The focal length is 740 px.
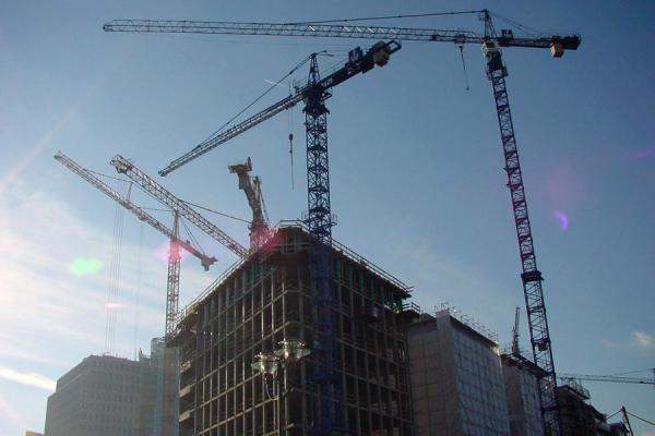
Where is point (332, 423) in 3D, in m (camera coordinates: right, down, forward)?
(0.50, 21.09, 75.50)

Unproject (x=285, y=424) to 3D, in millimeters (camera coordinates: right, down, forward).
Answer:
(-4079, 20077, 71500)

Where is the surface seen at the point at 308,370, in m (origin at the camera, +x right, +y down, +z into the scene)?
(-2.07, 16.47, 79.69)

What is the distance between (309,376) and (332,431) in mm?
6312

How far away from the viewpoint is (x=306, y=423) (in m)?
75.2

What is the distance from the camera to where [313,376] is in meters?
76.9

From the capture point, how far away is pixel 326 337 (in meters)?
79.0

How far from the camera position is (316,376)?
251ft

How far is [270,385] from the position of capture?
7919 centimetres

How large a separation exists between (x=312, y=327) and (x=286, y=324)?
2836 mm

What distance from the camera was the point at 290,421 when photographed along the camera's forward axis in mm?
77312

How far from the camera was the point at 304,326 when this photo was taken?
79875 millimetres

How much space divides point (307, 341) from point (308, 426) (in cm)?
927

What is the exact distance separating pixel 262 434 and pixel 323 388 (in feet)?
27.3

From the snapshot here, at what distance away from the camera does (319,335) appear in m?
79.0

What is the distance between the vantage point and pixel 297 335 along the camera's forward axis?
260ft
